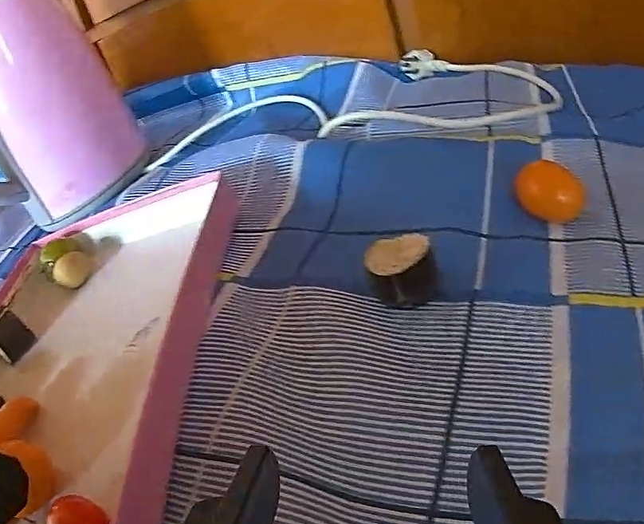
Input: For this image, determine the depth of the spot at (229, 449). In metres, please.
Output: about 0.189 metres
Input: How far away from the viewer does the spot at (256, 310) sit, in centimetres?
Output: about 25.6 centimetres
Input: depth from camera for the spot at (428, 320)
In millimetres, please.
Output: about 221 millimetres
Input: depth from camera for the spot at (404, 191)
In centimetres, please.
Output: about 30.1 centimetres
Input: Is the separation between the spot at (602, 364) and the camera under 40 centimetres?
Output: yep
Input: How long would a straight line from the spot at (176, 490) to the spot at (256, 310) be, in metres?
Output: about 0.105 metres
